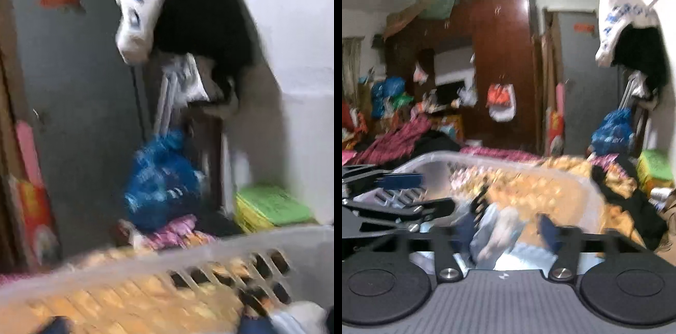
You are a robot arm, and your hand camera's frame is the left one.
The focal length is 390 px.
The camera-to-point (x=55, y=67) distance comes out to 8 feet.
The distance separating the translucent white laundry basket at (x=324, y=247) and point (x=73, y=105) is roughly 8 feet.
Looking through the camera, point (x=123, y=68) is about 9 feet away.
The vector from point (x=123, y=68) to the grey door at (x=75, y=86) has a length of 1 foot.
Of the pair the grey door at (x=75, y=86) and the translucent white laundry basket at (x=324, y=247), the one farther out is the grey door.
